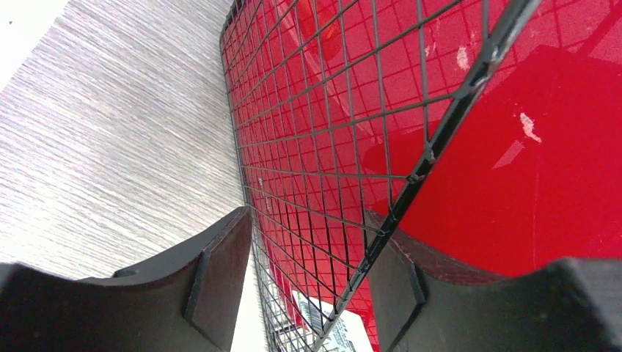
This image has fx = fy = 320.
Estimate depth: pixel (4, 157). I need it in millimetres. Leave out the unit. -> 198
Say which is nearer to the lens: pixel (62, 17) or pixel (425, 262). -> pixel (425, 262)
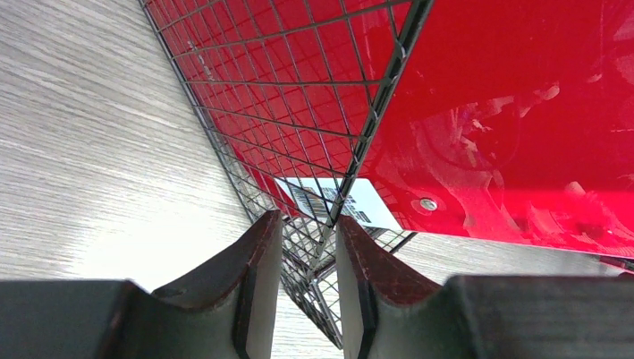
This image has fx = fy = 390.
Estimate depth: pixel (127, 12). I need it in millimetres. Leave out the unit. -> 202
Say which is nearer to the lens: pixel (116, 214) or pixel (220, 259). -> pixel (220, 259)
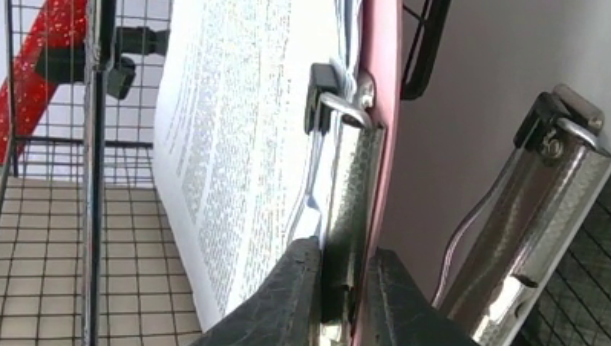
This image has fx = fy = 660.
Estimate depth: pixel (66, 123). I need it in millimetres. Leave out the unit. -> 576
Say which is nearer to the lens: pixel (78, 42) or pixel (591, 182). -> pixel (591, 182)
